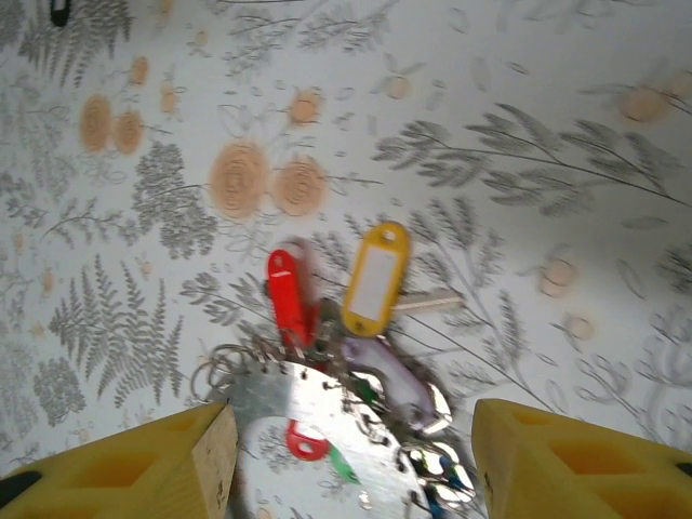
the spot at (143, 358) vs the spot at (558, 295) depth delta = 119 millimetres
more distant of the spot at (395, 176) / the spot at (561, 401) = the spot at (395, 176)
depth to the spot at (288, 174) = 209 millimetres
